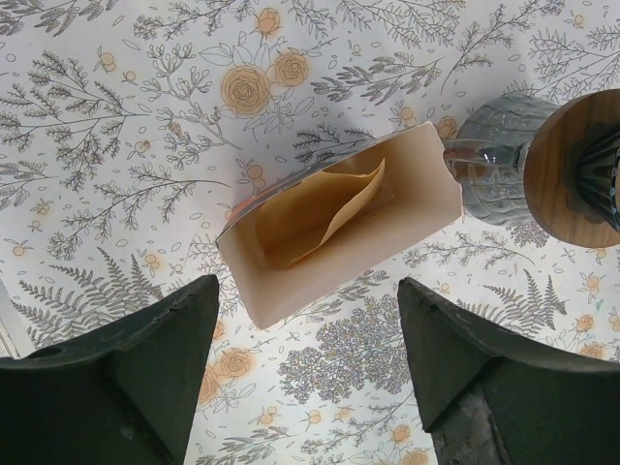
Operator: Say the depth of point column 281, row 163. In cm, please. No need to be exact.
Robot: The camera is 32 centimeters from point column 281, row 163.
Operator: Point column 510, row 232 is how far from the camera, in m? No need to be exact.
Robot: Estimated at 0.36 meters.
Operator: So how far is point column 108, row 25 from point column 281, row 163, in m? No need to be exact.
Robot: Approximately 0.17 meters.
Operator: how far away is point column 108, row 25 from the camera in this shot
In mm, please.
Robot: That's 286 millimeters.
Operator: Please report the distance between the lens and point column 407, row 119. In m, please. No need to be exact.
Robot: 0.32 meters or so.
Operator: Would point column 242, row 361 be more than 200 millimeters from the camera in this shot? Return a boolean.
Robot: true
